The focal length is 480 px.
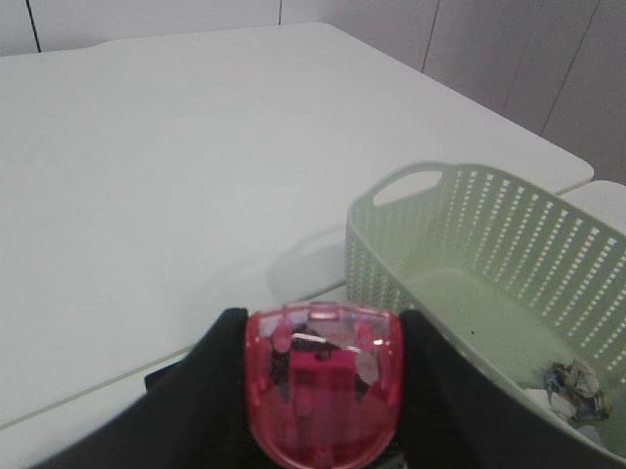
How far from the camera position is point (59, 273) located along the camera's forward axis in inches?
14.26

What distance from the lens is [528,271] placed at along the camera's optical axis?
0.364m

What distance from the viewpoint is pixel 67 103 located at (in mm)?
578

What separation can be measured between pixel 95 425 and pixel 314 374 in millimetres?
222

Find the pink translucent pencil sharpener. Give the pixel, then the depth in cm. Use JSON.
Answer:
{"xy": [323, 391], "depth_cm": 10.8}

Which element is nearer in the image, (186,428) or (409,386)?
(186,428)

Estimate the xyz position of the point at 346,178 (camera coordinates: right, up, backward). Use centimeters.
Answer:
(3.5, 4.2, -50.3)

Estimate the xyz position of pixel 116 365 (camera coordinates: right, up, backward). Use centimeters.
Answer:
(-12.3, -9.3, -30.5)

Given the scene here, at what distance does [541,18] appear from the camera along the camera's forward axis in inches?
54.39

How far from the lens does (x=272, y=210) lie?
17.62 inches

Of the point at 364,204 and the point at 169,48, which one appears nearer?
the point at 364,204

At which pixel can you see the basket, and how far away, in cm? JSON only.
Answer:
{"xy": [469, 264], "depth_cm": 39.6}

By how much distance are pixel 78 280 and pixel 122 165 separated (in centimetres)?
16.1

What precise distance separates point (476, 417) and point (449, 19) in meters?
1.242

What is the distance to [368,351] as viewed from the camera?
107 mm

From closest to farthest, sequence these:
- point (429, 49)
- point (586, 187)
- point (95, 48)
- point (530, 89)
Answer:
point (586, 187) → point (95, 48) → point (429, 49) → point (530, 89)

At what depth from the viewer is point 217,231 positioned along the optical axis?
0.417m

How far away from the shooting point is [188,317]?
34.0 cm

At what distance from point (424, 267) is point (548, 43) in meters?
1.366
